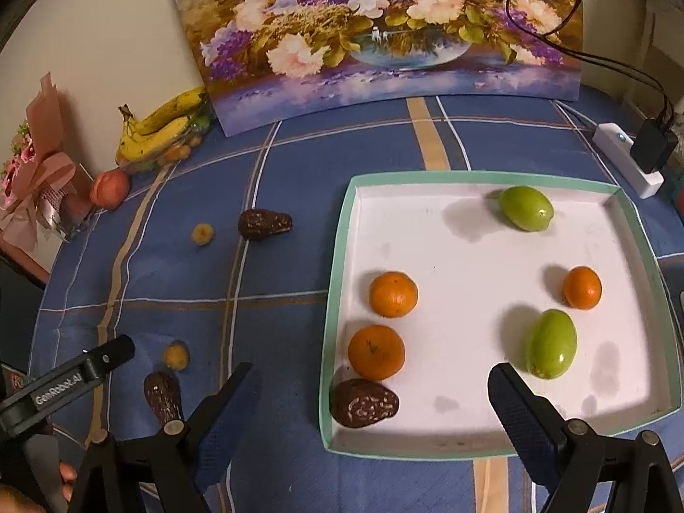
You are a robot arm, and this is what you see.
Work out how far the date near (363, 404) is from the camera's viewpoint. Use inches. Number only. 7.0
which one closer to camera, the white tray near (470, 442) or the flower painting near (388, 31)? white tray
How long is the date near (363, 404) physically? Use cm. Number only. 4.6
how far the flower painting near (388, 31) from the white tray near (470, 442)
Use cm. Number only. 46.3
